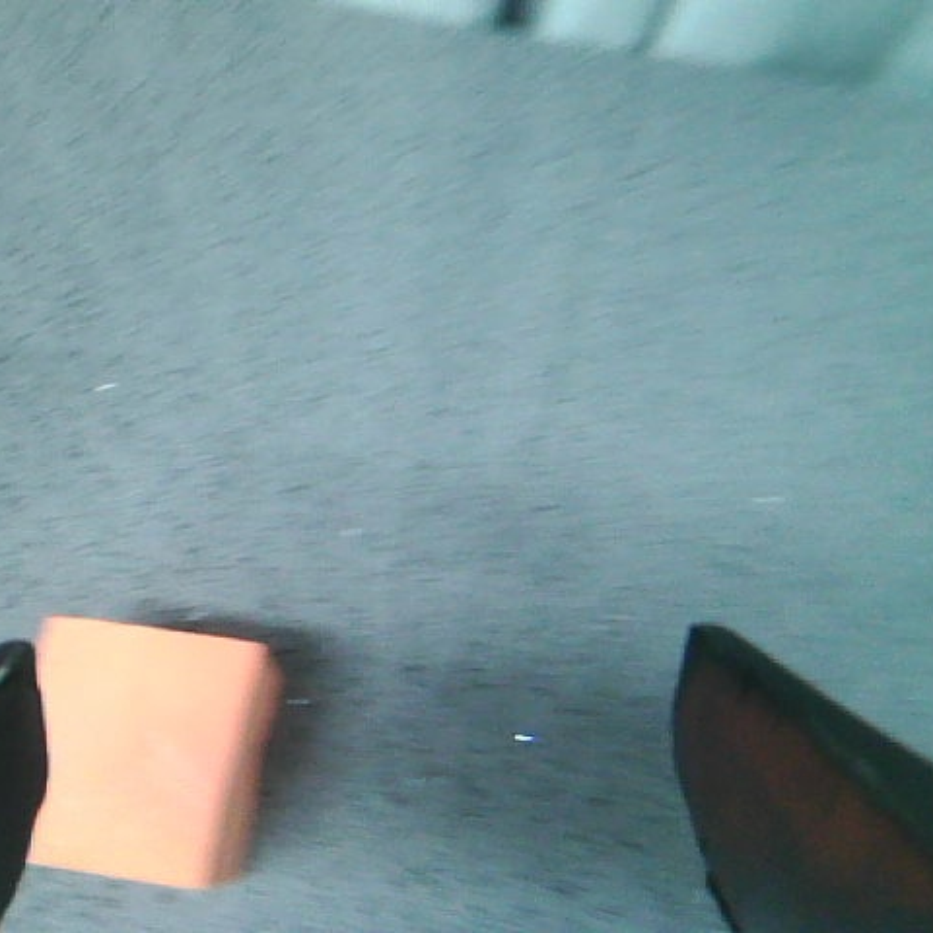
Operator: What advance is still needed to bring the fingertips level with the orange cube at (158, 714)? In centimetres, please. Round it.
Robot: 11 cm.
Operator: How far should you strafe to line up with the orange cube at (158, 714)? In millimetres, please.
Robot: 55 mm left.
